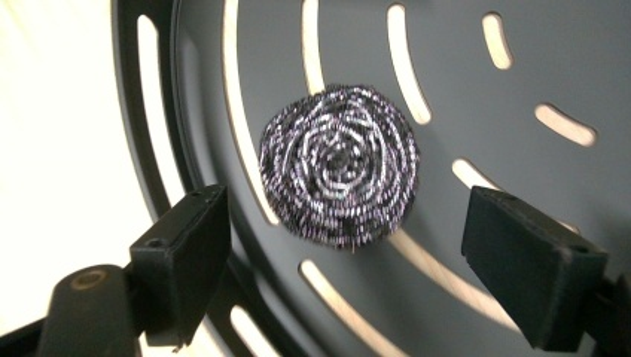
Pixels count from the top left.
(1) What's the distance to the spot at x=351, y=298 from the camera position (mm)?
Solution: roughly 144 mm
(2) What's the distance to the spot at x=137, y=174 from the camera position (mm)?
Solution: roughly 113 mm
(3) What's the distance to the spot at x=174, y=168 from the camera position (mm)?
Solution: roughly 156 mm
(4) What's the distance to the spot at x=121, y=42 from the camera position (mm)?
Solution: roughly 126 mm
